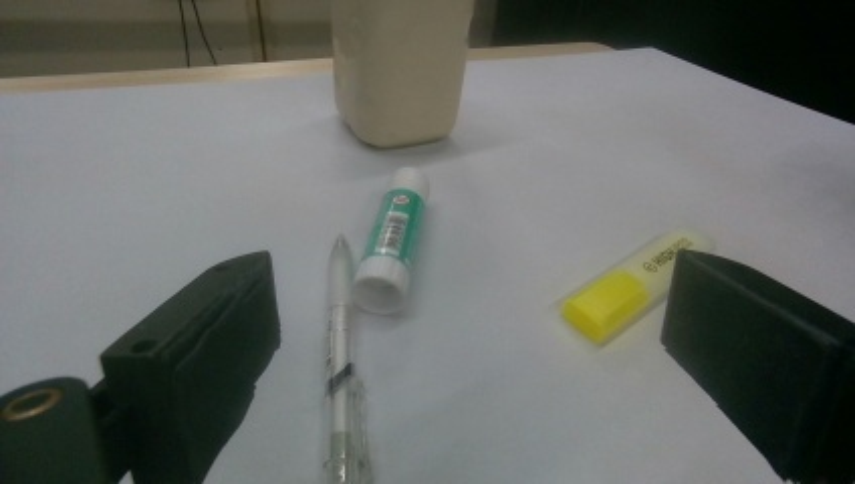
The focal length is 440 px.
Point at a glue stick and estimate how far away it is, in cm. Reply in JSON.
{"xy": [382, 281], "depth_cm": 19.6}
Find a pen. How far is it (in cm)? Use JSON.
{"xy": [343, 438], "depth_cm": 16.3}
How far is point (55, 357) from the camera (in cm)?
17.4
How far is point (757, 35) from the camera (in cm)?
82.1
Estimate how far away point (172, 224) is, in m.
0.24
